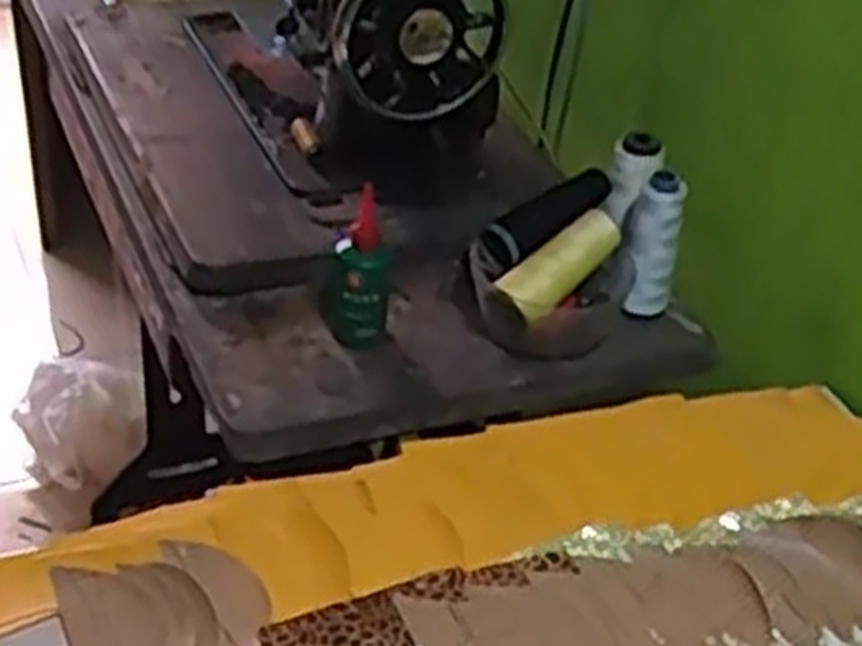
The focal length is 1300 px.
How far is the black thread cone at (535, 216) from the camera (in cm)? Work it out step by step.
Edges: (480, 260), (604, 171)
Real size ≈ 11.6 cm
Apparent size = sqrt((604 - 480)^2 + (260 - 171)^2) = 153 px
Depth = focal length * real size / apparent size = 1300 * 11.6 / 153 = 98.6 cm
